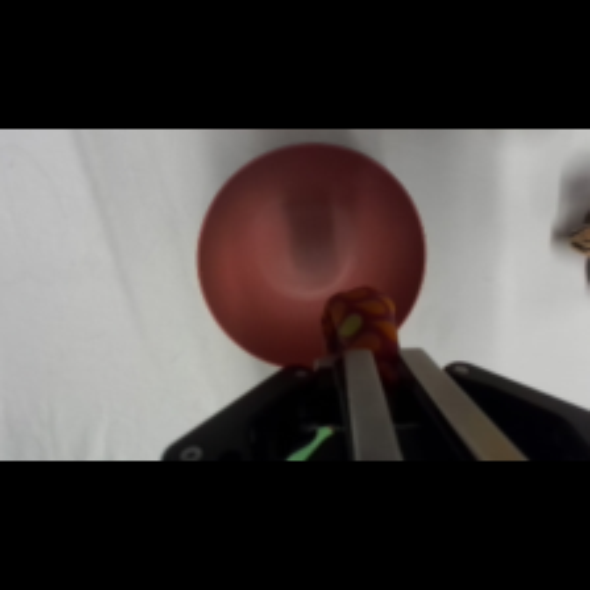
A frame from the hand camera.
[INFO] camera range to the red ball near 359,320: 13.2 centimeters
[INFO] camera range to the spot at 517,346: 32.8 centimeters
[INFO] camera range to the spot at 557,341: 32.7 centimeters
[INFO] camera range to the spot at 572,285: 30.9 centimeters
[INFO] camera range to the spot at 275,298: 30.3 centimeters
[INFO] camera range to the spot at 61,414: 34.4 centimeters
